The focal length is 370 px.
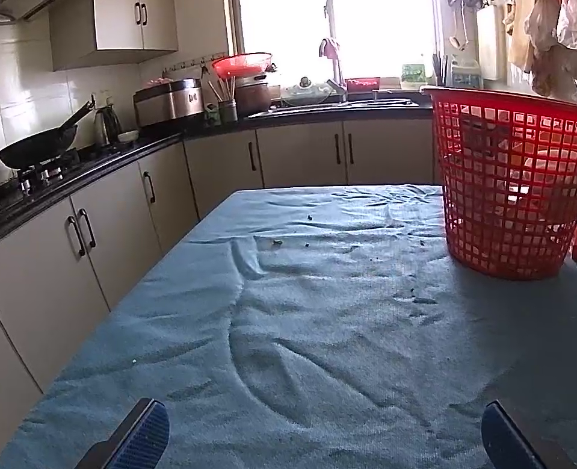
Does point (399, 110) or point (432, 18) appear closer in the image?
point (399, 110)

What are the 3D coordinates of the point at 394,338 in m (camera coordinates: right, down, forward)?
(0.081, 0.079, 0.267)

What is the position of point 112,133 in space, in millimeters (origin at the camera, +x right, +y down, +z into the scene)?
(-879, -527, 1665)

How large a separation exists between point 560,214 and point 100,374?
0.43 m

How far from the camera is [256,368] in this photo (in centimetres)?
25.6

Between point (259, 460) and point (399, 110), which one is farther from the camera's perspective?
point (399, 110)

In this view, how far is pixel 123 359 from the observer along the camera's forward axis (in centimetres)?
27.8

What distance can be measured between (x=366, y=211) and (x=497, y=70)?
4.214 feet

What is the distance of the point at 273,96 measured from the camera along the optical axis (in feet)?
6.36

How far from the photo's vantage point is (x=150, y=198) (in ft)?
4.54

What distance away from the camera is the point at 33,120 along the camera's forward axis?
4.261 ft

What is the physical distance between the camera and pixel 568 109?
0.22 meters

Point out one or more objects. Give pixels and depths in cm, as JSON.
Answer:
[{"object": "worktop", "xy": [329, 435], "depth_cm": 19.2}, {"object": "red basket", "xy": [518, 182], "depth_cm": 27.5}]

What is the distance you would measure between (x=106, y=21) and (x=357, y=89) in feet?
4.25

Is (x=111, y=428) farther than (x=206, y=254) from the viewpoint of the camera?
No

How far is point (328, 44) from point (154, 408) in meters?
1.79

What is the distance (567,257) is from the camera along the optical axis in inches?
13.69

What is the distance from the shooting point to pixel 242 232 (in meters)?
0.51
